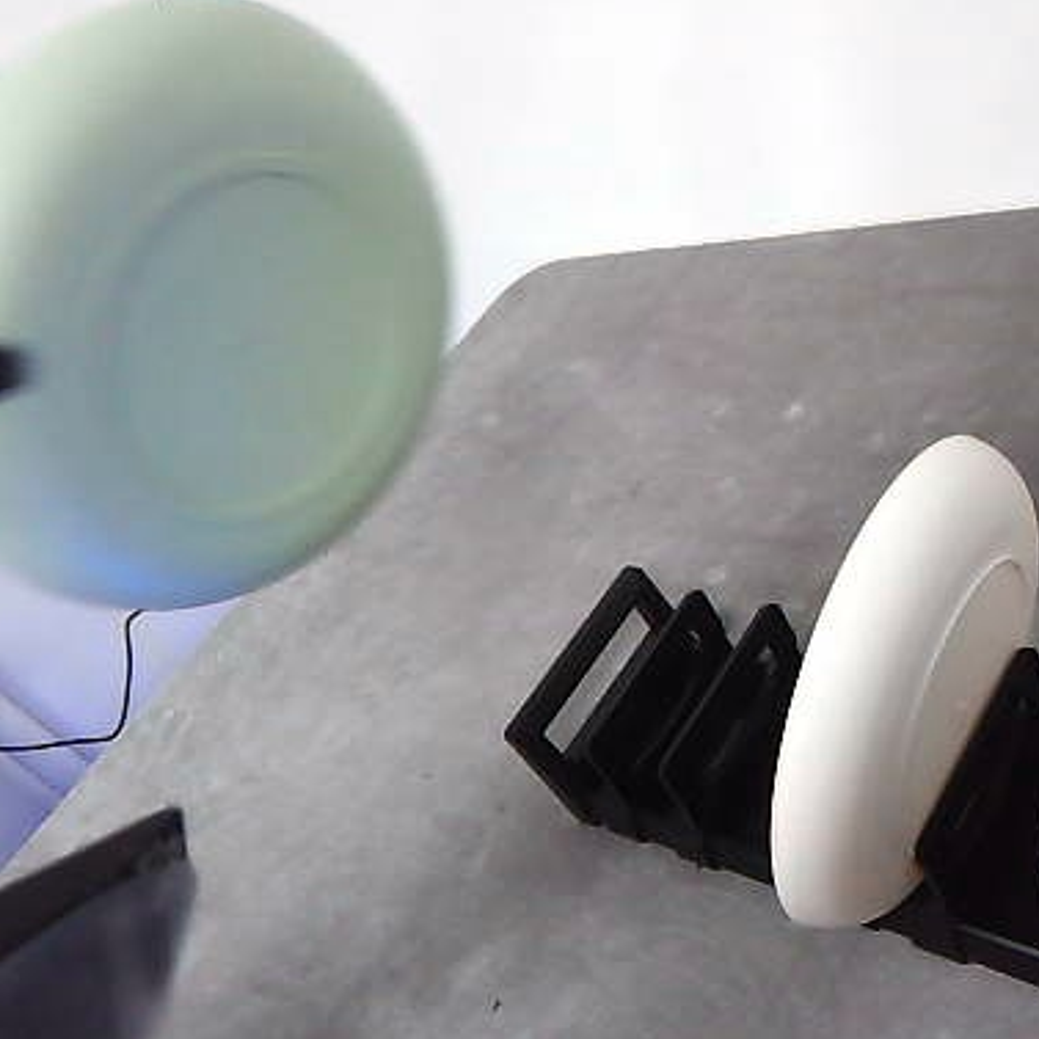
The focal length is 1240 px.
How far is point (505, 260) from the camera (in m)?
1.216
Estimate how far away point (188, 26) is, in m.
0.279
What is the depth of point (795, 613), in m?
0.707
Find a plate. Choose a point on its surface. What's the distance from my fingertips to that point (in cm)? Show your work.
Where the fingertips would meet: at (635, 844), depth ≈ 13.4 cm
Plate: at (924, 621), depth ≈ 40.8 cm
Forward = object depth - fingertip depth = 40.8 - 13.4 = 27.4 cm
Right of the fingertips ≈ 9.5 cm
Down from the fingertips ≈ -2.1 cm
Straight-line distance = √(forward² + right² + down²) = √(27.4² + 9.5² + (-2.1)²) = 29.1 cm
